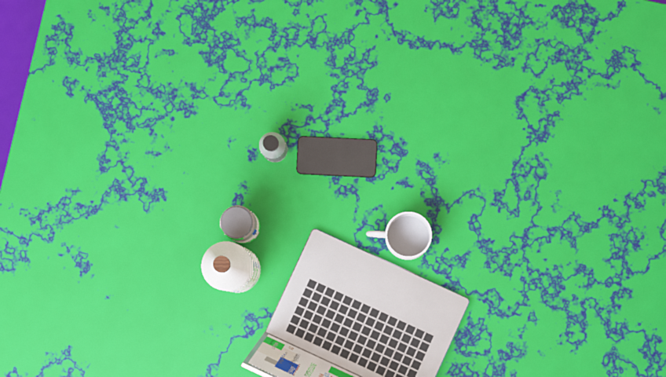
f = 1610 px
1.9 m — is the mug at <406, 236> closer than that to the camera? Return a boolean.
false
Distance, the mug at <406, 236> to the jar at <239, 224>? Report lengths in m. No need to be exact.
0.3
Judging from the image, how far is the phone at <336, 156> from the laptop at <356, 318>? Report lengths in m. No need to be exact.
0.3
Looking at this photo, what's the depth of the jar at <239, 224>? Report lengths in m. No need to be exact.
3.0
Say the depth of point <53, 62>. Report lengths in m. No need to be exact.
3.2
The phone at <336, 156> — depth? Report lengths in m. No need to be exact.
3.1
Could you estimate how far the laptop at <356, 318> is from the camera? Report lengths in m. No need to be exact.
3.1
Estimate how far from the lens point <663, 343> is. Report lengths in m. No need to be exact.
3.1
